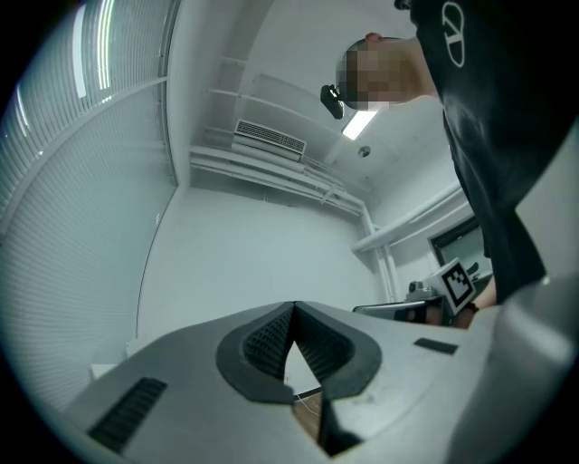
range delta the point at 289,227 minus the point at 213,255	0.66 meters.
the point at 337,270-to-point at 313,223 depth gap	0.36 meters.
the point at 313,206-the point at 307,293 closer to camera	The point at 307,293.
depth of the point at 375,192	2.50 meters.
